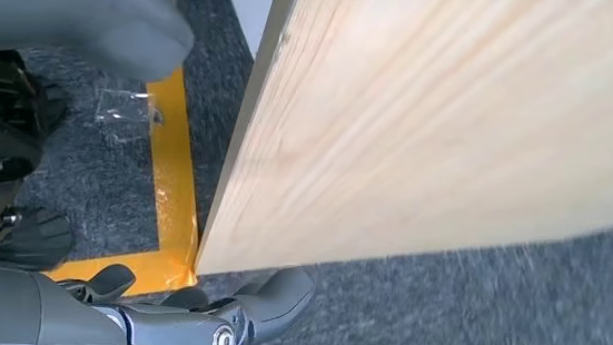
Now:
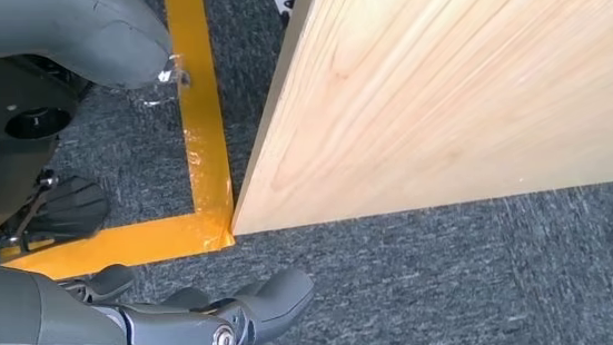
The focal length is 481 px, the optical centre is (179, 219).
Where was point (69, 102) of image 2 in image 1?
[32, 152]
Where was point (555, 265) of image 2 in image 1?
[502, 319]
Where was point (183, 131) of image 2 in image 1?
[152, 169]
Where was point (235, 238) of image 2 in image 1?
[197, 278]
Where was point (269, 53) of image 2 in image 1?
[241, 98]
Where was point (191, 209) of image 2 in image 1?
[156, 247]
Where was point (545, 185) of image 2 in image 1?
[495, 241]
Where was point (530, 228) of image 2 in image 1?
[479, 282]
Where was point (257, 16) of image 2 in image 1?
[231, 60]
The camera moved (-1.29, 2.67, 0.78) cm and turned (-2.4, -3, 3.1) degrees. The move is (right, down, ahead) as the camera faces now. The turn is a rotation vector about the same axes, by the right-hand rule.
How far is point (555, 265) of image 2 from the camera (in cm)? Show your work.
Same point in image 1: (502, 319)
Lens distortion: small
Corrected for the turn = (502, 319) rotated by (2.4, 3, -3.1) degrees = (542, 283)
Disparity in y = 283 - 265 = 18 px
Pixels from centre = 283 - 219 = 64 px
Depth = (focal length * move down - pixels from centre * move ahead) / disparity = (481 * 2.67 - 64 * 0.78) / 18 = (1284.27 - 49.92) / 18 = 1234.35 / 18 = 68.6 cm
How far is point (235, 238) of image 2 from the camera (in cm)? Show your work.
Same point in image 1: (197, 278)
Lens distortion: small
Corrected for the turn = (197, 278) rotated by (2.4, 3, -3.1) degrees = (225, 256)
Disparity in y = 256 - 238 = 18 px
Pixels from centre = 256 - 219 = 37 px
Depth = (focal length * move down - pixels from centre * move ahead) / disparity = (481 * 2.67 - 37 * 0.78) / 18 = (1284.27 - 28.86) / 18 = 1255.41 / 18 = 69.7 cm
